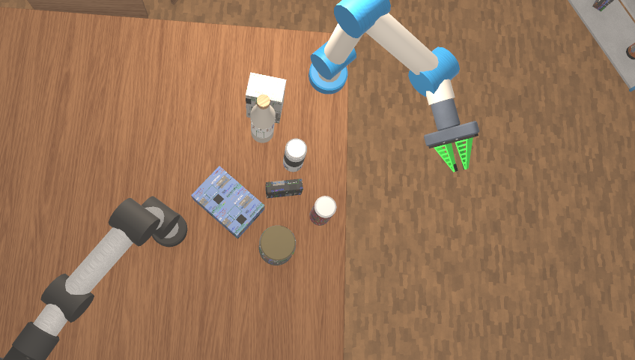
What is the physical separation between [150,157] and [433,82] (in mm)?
734

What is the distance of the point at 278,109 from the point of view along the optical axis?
4.596 feet

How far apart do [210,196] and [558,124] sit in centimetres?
167.4

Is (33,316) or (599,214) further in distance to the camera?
(599,214)

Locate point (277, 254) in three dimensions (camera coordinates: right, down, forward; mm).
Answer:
(-94, 174, 1306)

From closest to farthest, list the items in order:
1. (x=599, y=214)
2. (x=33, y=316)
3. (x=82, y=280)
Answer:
(x=82, y=280), (x=33, y=316), (x=599, y=214)

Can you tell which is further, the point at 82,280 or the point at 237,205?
the point at 237,205

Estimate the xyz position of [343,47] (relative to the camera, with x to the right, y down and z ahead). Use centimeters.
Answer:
(5.9, -30.3, 128.3)

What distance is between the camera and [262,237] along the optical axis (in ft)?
4.301

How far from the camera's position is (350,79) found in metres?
2.340

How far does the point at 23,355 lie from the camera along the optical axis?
103.2 centimetres

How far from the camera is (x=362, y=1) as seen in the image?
1.115m

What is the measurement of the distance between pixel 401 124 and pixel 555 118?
2.222ft

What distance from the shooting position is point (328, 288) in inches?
55.71

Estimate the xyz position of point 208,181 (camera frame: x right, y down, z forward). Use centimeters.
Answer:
(-26.9, 0.5, 138.2)

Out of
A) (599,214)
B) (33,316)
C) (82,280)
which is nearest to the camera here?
(82,280)

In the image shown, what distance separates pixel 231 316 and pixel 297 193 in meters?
0.348

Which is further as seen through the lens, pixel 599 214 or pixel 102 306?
pixel 599 214

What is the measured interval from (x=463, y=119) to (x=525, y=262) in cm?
63.5

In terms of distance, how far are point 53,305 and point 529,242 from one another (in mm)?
1811

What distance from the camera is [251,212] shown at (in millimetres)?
1376

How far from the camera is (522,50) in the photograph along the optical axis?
8.064 feet

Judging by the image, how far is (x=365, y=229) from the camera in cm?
220.2
